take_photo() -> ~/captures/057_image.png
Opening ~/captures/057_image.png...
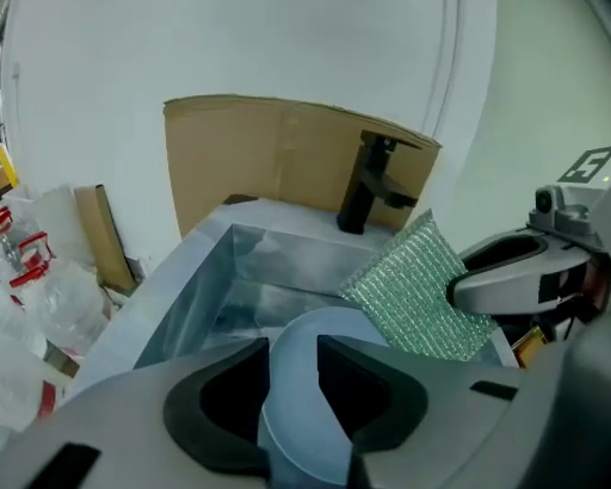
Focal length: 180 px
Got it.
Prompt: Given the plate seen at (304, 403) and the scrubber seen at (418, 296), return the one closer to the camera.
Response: scrubber

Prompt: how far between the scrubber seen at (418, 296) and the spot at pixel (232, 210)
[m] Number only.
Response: 0.297

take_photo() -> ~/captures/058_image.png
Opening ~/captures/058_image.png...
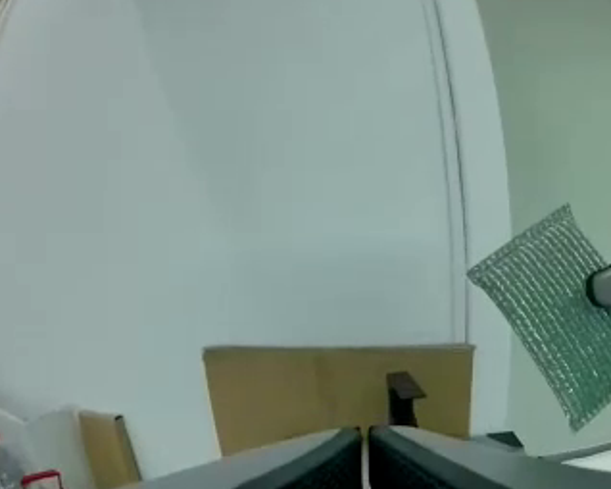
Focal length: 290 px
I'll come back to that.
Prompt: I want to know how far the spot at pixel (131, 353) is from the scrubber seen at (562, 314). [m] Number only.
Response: 0.863

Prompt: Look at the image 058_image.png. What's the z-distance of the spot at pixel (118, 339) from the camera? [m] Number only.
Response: 0.700

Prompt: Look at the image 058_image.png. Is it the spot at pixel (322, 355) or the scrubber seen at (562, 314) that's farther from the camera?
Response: spot at pixel (322, 355)

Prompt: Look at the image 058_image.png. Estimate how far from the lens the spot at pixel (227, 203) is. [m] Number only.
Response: 0.656

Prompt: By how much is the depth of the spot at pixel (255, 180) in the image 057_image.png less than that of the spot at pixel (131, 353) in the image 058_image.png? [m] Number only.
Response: 0.321

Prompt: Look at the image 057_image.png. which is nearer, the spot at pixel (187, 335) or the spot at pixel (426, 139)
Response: spot at pixel (187, 335)

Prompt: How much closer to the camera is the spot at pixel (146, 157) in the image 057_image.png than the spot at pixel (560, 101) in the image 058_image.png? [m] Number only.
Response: 0.353

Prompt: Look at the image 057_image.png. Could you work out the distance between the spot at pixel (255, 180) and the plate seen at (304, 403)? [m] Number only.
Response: 0.404

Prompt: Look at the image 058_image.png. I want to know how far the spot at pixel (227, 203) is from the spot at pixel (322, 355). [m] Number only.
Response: 0.388

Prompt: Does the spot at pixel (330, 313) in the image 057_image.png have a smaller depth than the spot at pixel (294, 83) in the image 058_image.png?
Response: yes

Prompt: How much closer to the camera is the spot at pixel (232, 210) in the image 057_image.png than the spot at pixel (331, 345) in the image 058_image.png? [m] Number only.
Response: 0.276

